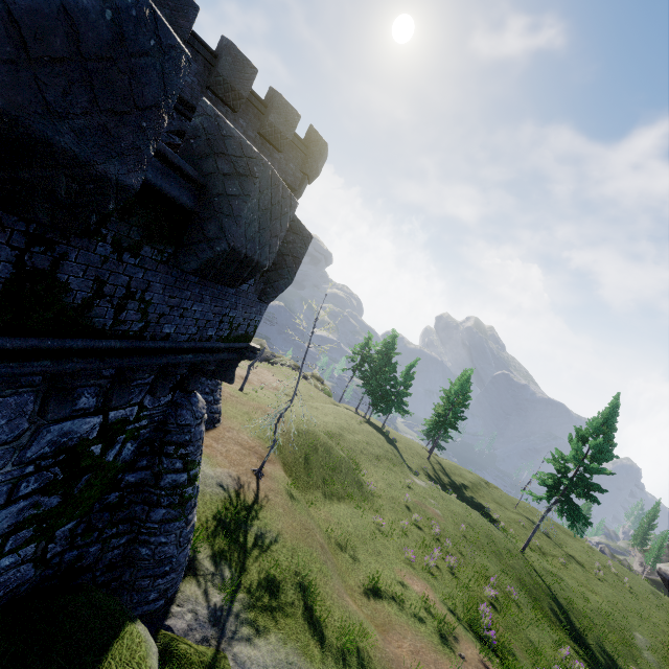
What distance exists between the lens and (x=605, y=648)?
894 inches

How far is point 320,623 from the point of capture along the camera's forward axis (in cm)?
995

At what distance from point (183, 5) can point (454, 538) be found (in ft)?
101

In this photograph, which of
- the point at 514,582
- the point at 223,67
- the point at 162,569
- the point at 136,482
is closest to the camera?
the point at 136,482

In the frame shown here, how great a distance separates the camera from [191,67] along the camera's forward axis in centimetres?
1236

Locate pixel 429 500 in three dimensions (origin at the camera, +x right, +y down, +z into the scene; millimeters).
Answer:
(7777, 13621, 27500)

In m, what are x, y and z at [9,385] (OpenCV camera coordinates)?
(-3.52, 0.55, 3.63)

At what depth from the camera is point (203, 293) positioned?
5.76 metres

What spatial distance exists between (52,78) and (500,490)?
2279 inches

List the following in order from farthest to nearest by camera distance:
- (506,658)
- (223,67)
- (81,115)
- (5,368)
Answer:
(506,658) → (223,67) → (5,368) → (81,115)

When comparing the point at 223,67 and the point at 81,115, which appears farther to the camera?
the point at 223,67

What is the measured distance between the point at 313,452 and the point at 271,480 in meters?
6.46

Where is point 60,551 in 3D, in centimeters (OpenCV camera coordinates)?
(-508, 402, 620)

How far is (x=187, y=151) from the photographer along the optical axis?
4.79 meters

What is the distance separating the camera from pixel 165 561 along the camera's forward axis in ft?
25.4

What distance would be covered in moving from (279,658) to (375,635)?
3142 mm

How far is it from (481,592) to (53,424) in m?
22.7

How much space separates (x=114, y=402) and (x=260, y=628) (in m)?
7.76

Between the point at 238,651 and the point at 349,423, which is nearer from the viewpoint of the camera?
the point at 238,651

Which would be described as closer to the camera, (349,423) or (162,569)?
(162,569)

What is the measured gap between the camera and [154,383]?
6.41 metres

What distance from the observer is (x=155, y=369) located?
633cm

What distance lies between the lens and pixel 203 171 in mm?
4730
